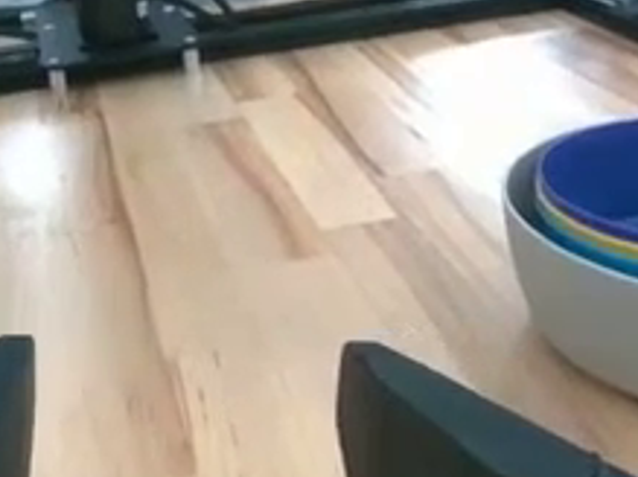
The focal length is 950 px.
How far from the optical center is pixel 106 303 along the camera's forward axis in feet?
1.454

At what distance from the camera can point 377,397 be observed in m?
0.098

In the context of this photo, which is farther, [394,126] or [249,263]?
[394,126]

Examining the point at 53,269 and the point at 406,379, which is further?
the point at 53,269

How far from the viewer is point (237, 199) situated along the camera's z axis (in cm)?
53.9

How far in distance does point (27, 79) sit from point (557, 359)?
49.6 centimetres

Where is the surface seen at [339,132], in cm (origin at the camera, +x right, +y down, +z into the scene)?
(1.0, -6.8, 62.1)

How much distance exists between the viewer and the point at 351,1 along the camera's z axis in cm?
85.0

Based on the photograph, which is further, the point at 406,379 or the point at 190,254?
the point at 190,254

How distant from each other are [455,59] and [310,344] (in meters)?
0.386

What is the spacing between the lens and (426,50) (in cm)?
75.8

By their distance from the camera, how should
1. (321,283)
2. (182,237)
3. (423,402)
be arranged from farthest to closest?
(182,237)
(321,283)
(423,402)

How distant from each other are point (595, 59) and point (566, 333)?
0.391 m

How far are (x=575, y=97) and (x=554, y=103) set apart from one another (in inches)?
0.69

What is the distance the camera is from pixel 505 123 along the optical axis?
2.041 ft

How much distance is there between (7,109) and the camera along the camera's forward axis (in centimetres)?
69.6

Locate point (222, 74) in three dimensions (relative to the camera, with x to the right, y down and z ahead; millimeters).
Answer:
(-77, -129, 737)

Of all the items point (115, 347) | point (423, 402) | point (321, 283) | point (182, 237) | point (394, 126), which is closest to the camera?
point (423, 402)

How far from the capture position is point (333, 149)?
597 millimetres

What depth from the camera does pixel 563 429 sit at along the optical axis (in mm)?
364

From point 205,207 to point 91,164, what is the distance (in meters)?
0.107

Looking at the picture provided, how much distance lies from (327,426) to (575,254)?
11.2 cm

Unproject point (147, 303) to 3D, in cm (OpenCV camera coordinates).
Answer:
(-8.2, 3.1, 44.3)
